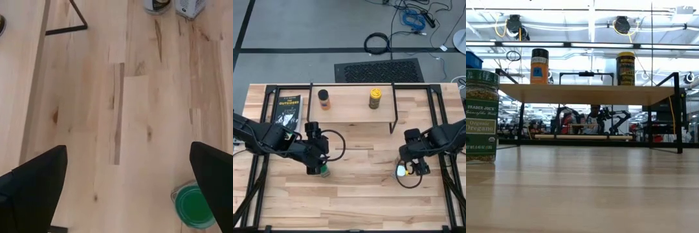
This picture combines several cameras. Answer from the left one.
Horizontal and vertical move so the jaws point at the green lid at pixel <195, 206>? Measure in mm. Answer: 80 mm to the right and 109 mm down
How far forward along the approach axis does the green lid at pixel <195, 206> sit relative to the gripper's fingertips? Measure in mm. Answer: about 80 mm
